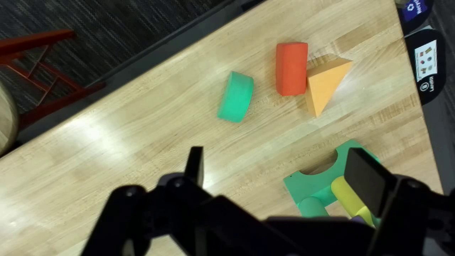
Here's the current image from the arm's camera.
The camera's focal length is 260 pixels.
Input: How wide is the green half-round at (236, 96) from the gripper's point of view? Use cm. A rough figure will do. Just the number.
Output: 4
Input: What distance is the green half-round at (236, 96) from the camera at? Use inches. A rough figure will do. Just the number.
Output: 16
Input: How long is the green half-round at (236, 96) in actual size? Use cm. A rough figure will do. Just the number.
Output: 8
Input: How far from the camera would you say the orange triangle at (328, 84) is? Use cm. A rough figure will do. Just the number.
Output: 40
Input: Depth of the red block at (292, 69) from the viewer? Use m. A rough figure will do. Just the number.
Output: 0.38
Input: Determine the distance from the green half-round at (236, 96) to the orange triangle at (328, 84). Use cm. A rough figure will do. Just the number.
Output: 14
